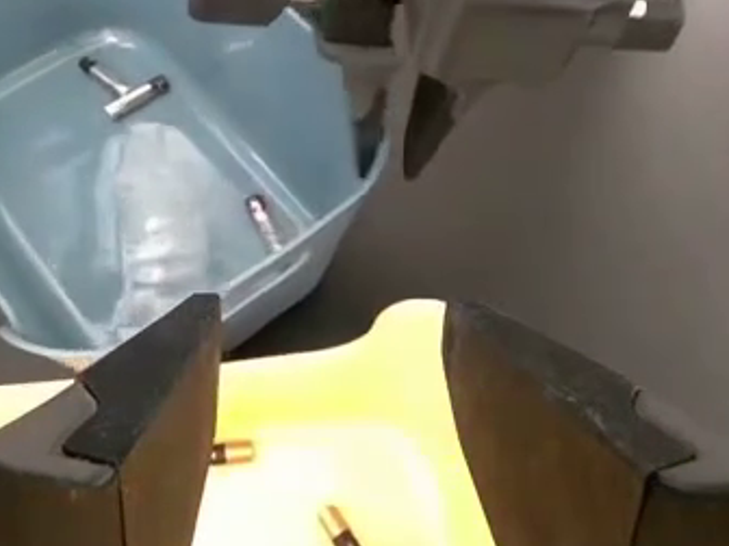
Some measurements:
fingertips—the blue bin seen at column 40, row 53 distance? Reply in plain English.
Distance from the claw tips to the blue bin seen at column 40, row 53 is estimated at 0.421 m.
